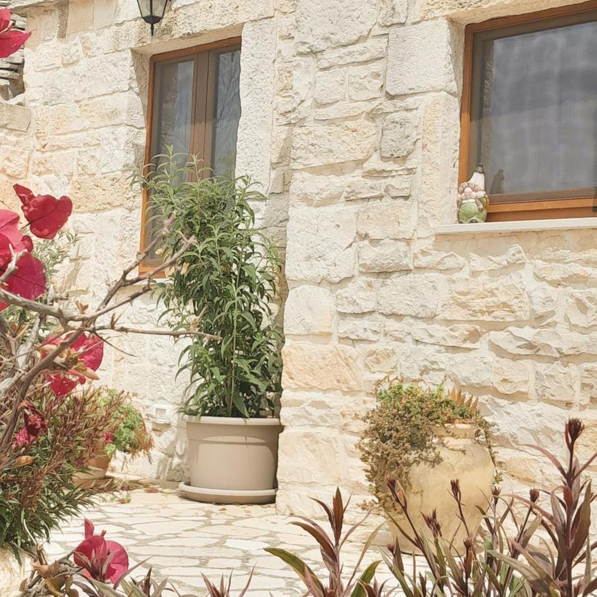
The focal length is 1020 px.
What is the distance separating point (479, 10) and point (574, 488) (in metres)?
4.72

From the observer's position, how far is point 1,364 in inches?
140

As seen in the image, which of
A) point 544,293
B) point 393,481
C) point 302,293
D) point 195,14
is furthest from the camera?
point 195,14

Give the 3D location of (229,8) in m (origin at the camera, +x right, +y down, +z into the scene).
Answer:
(-0.50, -2.11, 7.27)

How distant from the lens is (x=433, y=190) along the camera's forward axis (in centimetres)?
558

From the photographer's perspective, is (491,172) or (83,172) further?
(83,172)

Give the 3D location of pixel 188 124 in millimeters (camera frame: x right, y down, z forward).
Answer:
(-850, -1348, 7792)

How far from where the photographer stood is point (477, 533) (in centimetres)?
178

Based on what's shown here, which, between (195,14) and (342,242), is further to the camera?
(195,14)

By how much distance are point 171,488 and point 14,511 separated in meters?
3.53

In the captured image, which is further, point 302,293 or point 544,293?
point 302,293

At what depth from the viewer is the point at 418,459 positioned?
16.6ft

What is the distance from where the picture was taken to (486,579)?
1.84m

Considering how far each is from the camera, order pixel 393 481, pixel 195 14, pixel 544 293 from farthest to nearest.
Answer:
pixel 195 14 → pixel 544 293 → pixel 393 481

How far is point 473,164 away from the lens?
5.75m

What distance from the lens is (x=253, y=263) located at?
265 inches

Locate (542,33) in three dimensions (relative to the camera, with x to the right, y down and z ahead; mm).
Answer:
(1327, -1442, 5559)

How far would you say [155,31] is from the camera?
777 cm

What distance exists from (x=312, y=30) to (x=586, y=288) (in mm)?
2357

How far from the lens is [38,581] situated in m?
1.35

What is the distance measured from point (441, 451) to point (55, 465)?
205 cm

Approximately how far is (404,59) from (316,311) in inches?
60.5

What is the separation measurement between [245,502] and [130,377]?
1617 mm
